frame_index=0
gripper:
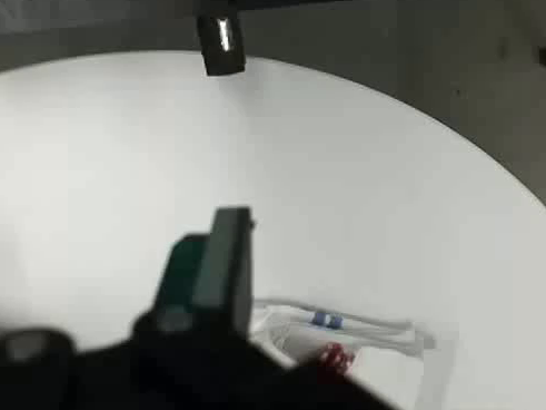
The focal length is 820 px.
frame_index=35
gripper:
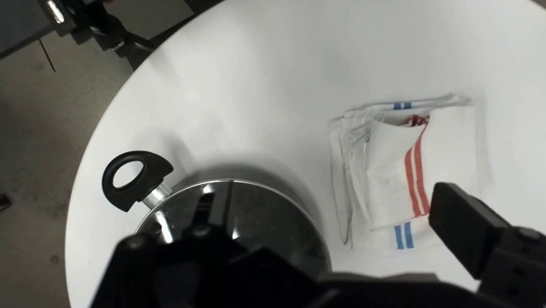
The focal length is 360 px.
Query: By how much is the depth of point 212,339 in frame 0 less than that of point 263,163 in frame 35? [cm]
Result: 41.2 cm.
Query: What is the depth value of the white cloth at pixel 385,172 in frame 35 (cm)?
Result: 47.4 cm.
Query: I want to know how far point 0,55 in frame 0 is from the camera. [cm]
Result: 116.3 cm.
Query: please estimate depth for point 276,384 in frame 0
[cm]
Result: 9.8 cm.
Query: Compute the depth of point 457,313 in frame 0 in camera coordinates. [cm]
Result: 69.4 cm.
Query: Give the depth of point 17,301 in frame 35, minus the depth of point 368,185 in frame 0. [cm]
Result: 70.5 cm.
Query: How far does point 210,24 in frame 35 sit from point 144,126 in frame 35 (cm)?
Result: 17.2 cm.
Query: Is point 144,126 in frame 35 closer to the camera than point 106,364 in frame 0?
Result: No.
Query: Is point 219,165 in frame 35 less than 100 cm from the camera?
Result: Yes.
